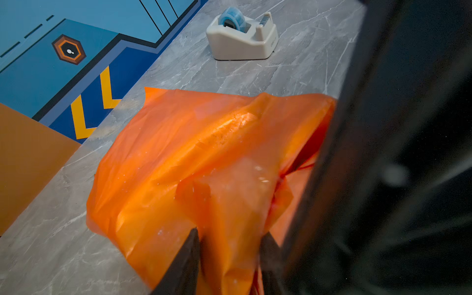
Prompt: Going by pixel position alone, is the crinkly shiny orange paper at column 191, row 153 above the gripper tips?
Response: yes

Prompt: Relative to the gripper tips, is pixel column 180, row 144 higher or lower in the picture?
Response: higher

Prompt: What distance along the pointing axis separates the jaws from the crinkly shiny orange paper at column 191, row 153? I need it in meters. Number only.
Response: 0.044

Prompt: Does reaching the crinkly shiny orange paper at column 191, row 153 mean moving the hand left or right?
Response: left

